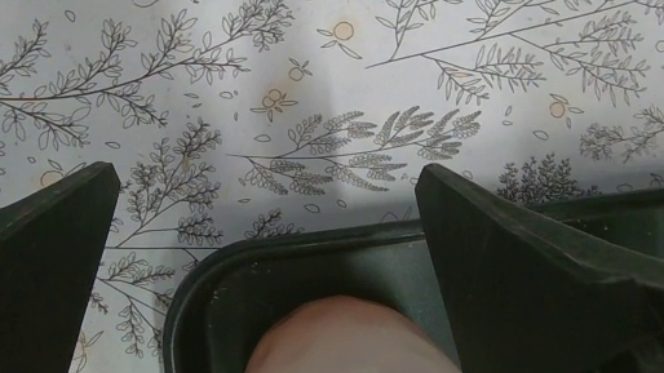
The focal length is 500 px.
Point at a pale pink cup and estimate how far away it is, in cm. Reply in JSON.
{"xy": [346, 358], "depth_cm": 15.8}
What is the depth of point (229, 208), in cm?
21.1
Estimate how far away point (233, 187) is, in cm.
21.1
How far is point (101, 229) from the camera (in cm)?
13.9
